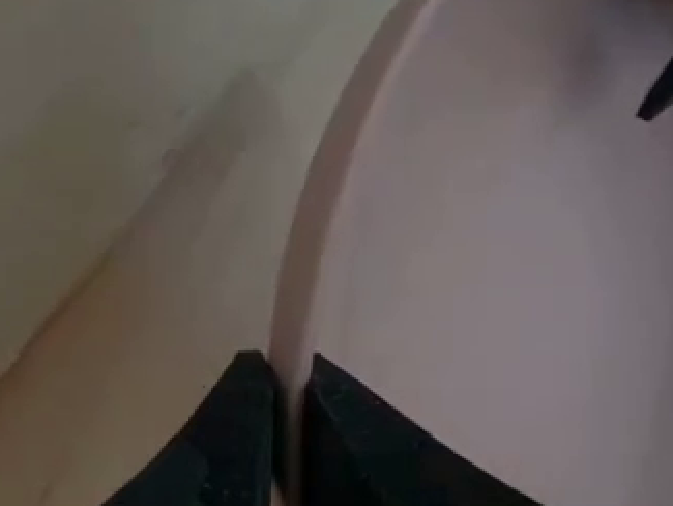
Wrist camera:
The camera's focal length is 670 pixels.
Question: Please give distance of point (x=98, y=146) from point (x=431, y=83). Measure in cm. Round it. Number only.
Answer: 13

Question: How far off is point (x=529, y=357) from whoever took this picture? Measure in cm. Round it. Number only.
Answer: 17

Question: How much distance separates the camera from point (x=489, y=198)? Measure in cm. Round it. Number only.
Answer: 15

